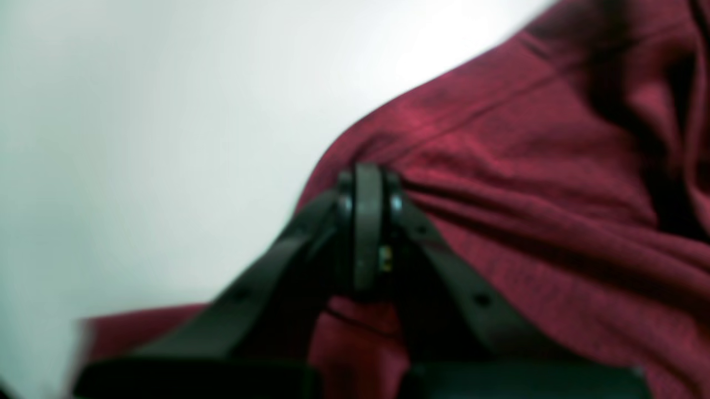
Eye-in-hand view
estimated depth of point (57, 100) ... 12 cm
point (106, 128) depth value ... 12 cm
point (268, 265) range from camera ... 7 cm
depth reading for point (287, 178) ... 12 cm
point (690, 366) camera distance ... 12 cm
